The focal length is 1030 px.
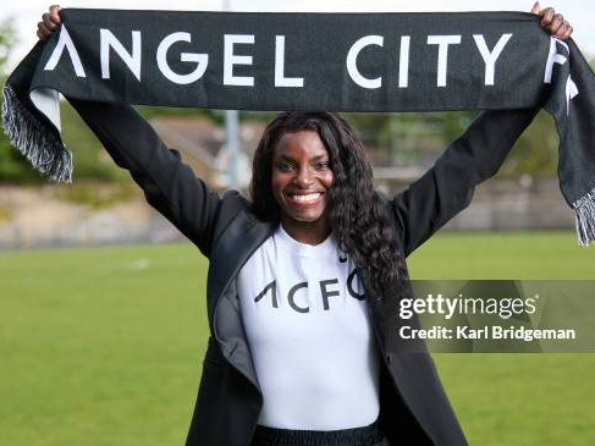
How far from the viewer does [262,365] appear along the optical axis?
265 centimetres

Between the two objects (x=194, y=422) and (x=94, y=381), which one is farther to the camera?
(x=94, y=381)

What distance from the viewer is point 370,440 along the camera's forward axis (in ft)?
8.86

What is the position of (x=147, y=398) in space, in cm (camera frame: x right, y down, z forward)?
(-115, 135, 789)

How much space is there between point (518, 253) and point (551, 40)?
21.8 m

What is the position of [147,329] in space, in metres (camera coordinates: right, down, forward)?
(-1.77, 1.25, 12.16)

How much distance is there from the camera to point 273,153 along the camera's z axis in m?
2.78

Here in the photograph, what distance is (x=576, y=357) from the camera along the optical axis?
949cm

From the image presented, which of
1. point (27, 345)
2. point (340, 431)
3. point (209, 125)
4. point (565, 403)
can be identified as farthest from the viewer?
point (209, 125)

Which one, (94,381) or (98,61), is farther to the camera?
(94,381)

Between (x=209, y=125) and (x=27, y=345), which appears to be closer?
(x=27, y=345)

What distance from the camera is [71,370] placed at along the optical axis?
9.31 metres

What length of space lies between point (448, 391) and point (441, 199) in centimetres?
545

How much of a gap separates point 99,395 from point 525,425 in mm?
3330

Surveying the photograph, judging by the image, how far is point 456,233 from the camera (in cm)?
3777

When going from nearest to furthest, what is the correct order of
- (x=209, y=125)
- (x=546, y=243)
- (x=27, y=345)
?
(x=27, y=345), (x=546, y=243), (x=209, y=125)

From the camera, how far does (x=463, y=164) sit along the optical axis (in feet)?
9.12

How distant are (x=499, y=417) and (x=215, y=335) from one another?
4744 millimetres

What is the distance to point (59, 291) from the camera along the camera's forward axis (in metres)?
17.7

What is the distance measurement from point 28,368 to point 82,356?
0.70 meters

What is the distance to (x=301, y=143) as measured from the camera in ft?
8.88

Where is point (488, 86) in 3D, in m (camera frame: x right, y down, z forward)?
(0.56, -0.40, 2.99)

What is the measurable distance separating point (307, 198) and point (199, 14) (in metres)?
0.73
